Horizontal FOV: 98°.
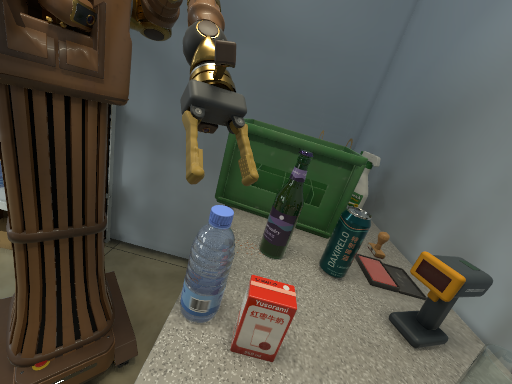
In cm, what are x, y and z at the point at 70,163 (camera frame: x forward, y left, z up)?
(68.9, 57.5, 8.8)

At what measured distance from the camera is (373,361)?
35.4 cm

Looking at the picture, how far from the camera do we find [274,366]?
30.7cm

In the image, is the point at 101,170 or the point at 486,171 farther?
the point at 101,170

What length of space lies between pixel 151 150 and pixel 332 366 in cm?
150.8

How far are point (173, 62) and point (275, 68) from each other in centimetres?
59.5

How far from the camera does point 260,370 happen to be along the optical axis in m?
0.297

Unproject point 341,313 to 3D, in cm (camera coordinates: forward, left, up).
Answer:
(43.0, -16.5, -23.5)

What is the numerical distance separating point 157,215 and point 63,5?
1.330m

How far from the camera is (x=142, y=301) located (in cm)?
132.9

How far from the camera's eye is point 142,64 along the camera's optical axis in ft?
4.297

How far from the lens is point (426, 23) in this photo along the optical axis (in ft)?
3.261

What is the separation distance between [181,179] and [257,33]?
0.994 meters

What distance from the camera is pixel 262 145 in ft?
2.124

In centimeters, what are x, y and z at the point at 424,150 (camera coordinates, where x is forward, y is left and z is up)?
(78.7, -59.7, 14.7)

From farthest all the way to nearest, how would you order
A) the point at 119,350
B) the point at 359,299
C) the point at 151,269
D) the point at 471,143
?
the point at 151,269 → the point at 119,350 → the point at 471,143 → the point at 359,299

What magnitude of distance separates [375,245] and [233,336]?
1.838 ft

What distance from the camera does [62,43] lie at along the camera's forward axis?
0.538 m

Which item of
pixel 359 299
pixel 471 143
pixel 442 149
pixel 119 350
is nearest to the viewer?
pixel 359 299

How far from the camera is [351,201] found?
0.971 m

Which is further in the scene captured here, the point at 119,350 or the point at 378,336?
the point at 119,350

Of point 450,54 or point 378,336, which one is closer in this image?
point 378,336

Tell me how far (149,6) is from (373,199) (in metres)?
1.080
